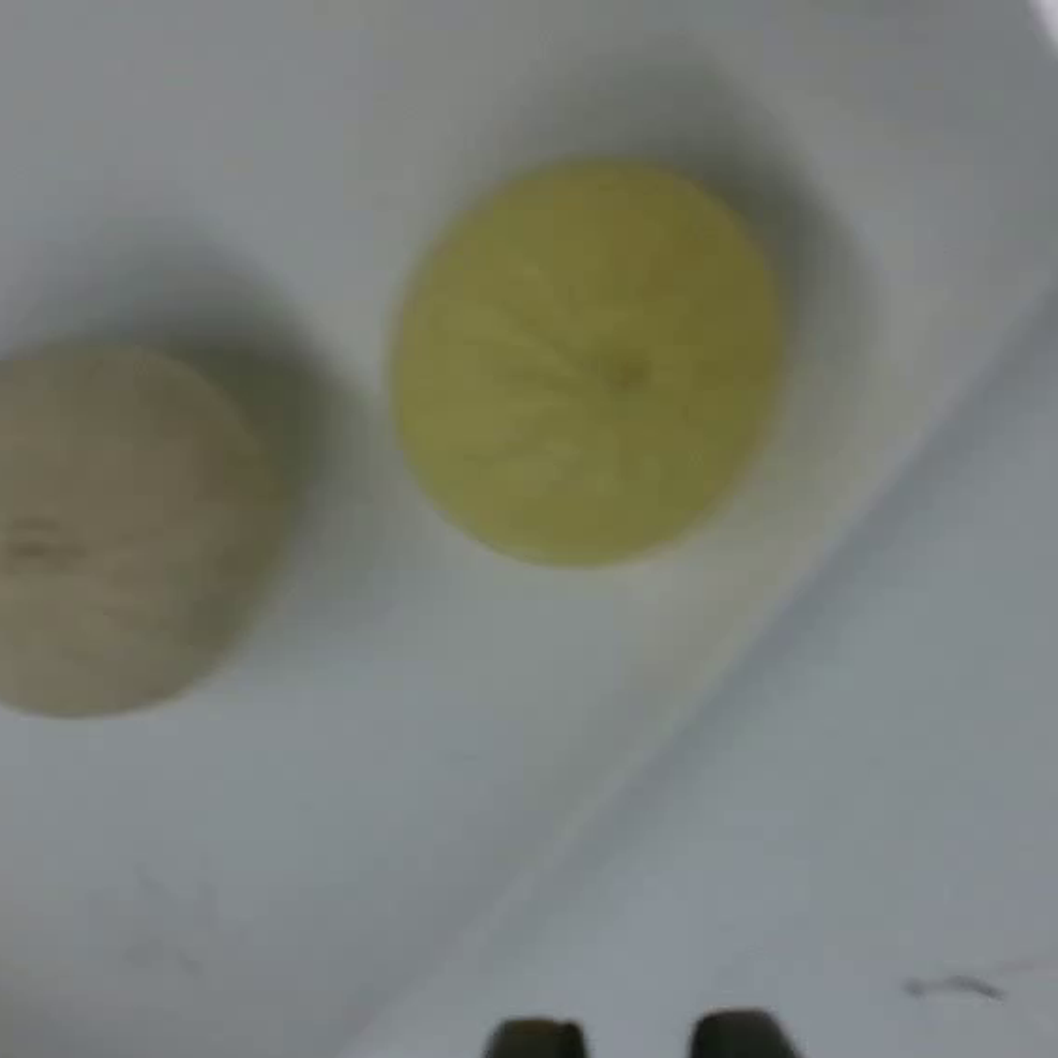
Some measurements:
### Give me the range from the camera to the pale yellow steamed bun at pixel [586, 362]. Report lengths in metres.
Maybe 0.220 m.

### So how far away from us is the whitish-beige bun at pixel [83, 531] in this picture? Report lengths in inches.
The depth is 8.7 in.

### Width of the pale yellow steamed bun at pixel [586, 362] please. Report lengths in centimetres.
That'd be about 5.4 cm.

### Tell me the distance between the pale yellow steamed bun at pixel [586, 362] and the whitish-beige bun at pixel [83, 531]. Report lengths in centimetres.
It comes to 6.9 cm.

